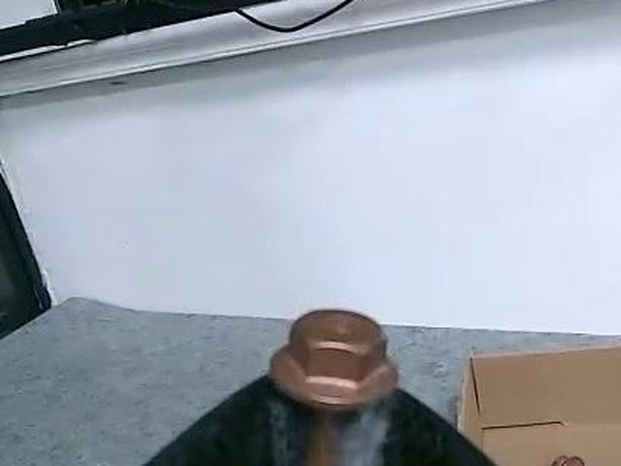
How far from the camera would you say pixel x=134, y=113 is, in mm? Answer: 628 mm
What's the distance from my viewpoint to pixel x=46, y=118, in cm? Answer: 69 cm
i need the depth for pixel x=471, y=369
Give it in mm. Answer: 389 mm
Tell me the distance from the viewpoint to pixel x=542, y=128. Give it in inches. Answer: 18 in
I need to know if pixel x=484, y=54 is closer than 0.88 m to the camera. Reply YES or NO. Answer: YES
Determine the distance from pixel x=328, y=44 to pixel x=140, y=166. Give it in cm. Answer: 24 cm
